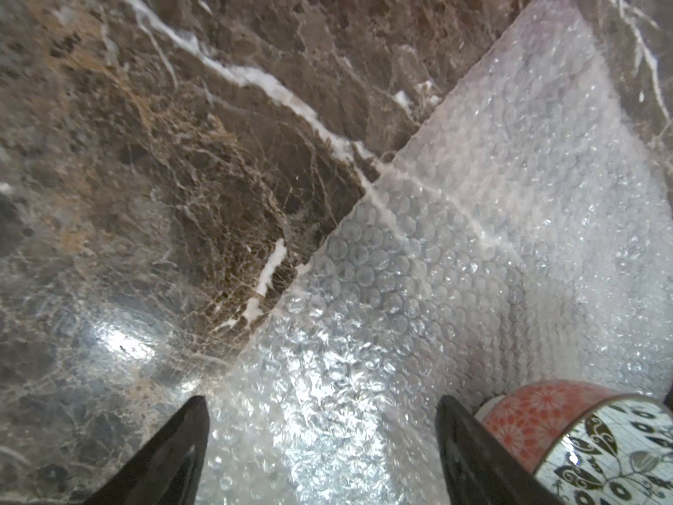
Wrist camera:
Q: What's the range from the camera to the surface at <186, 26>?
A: 0.109 meters
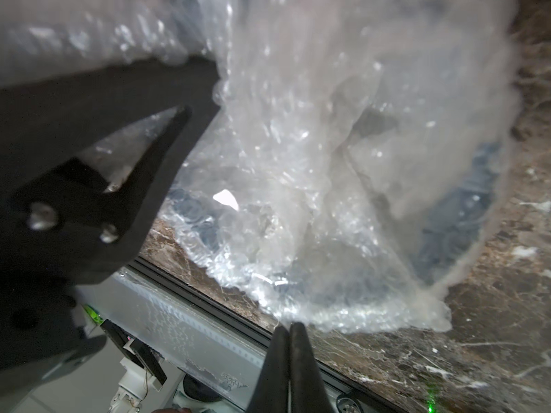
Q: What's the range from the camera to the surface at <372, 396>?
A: 0.278 meters
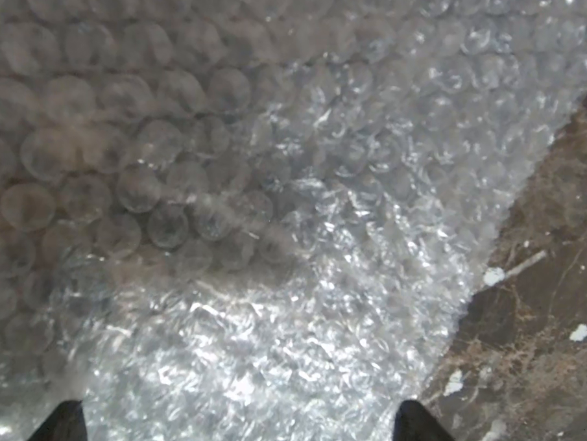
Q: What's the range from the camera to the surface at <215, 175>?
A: 0.101 meters
